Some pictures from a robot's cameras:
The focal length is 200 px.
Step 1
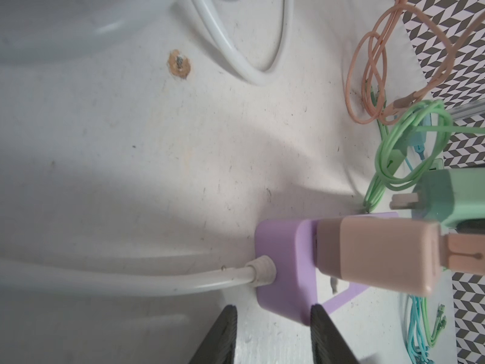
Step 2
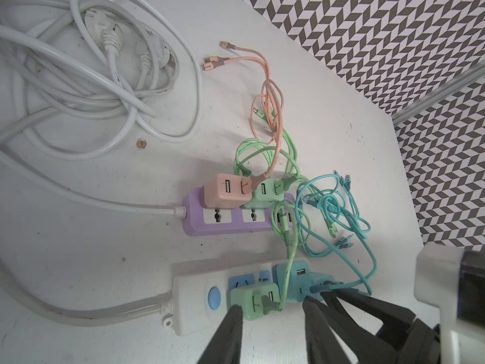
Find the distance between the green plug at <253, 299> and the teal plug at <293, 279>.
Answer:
0.056 meters.
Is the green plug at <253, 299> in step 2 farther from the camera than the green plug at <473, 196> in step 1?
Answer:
Yes.
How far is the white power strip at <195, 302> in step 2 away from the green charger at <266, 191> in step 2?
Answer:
0.131 meters.
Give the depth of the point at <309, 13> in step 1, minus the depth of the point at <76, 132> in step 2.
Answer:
-0.054 meters.
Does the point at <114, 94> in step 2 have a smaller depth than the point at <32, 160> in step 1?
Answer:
No.
